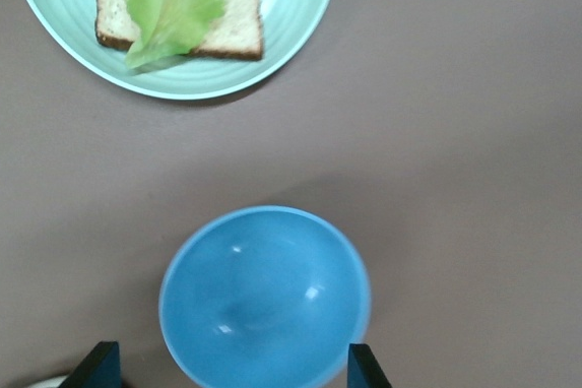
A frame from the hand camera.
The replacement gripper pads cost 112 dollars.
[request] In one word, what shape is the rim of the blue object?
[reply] Round
[request] Is the green plate at (281,43) higher or lower than the gripper's aim point in the wrist camera, and by what distance? Report lengths in centimeters.
[reply] 16.0 up
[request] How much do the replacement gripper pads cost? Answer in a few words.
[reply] 112 dollars
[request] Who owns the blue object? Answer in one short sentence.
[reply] I can't tell who owns it from the photo.
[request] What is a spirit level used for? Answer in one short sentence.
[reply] It is used to check whether a surface is level or upright.
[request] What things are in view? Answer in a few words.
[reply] Plate, bread, lettuce, blue bowl, gripper tips, part of a white object
[request] Check: the green plate at (281,43) lies to the left of the end effector?
[reply] No
